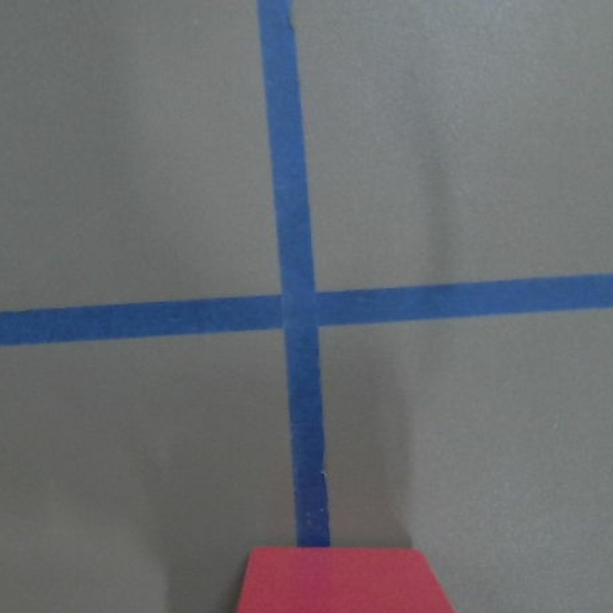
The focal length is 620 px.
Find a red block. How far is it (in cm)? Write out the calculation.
Pixel: (306, 596)
Edge pixels: (240, 595), (444, 595)
Size in the image = 444 - 240 = 204 px
Actual size ≈ 5.1 cm
Distance from the camera = focal length × actual size / size in the image = 620 × 5.1 / 204 = 15.5 cm
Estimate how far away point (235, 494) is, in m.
0.187
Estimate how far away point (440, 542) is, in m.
0.188
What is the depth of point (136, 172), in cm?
18.3
